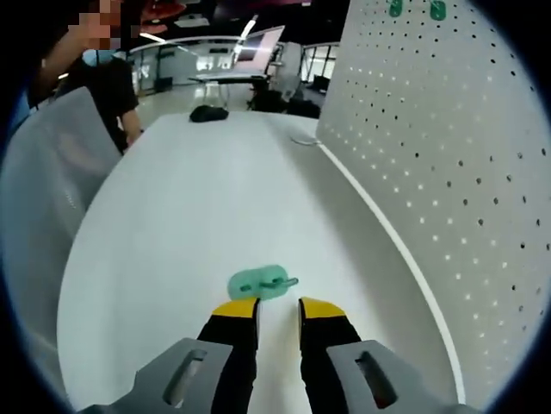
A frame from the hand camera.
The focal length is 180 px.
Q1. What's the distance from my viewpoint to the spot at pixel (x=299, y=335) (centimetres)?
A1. The range from the camera to the spot at pixel (x=299, y=335) is 10.7 centimetres.

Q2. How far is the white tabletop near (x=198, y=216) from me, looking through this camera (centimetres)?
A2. The white tabletop near (x=198, y=216) sits 16.9 centimetres from the camera.

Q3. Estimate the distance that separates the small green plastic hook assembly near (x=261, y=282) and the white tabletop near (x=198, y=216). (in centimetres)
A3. Measured in 3D, the distance from the small green plastic hook assembly near (x=261, y=282) to the white tabletop near (x=198, y=216) is 9.1 centimetres.

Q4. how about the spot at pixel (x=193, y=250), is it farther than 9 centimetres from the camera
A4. yep

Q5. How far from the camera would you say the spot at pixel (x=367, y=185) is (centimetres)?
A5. In camera coordinates, the spot at pixel (x=367, y=185) has a depth of 24.0 centimetres.

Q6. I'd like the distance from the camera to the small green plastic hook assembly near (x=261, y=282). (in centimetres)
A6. The small green plastic hook assembly near (x=261, y=282) sits 13.3 centimetres from the camera.

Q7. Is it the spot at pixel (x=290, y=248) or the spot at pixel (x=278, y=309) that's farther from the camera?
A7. In this photo, of the spot at pixel (x=290, y=248) and the spot at pixel (x=278, y=309), the more distant one is the spot at pixel (x=290, y=248).

